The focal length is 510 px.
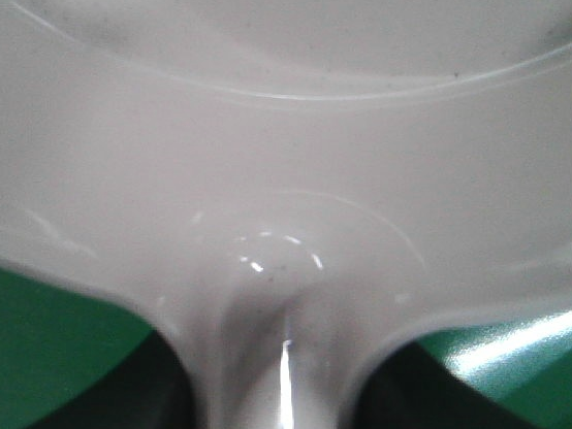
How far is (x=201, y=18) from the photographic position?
0.106 meters

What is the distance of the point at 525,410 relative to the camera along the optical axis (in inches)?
8.76

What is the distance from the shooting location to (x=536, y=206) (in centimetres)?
11.1

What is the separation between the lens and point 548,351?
0.201 m

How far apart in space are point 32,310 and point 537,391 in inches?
8.26

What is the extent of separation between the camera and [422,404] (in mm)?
71

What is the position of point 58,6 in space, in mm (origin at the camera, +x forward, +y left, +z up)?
(105, 48, 44)

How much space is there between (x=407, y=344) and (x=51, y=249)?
0.087m

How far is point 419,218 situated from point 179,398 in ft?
0.207

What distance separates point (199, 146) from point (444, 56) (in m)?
0.058

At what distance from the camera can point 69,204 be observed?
0.109 m

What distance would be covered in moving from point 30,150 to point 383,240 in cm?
7.8

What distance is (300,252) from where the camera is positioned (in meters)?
0.112

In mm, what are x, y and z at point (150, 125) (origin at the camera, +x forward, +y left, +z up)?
(112, 30, 20)

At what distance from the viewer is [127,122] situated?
11.1 cm

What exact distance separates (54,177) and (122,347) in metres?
0.132

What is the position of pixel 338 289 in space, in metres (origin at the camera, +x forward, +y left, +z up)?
(0.108, -0.011, -0.016)

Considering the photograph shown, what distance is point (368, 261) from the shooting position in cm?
11.2
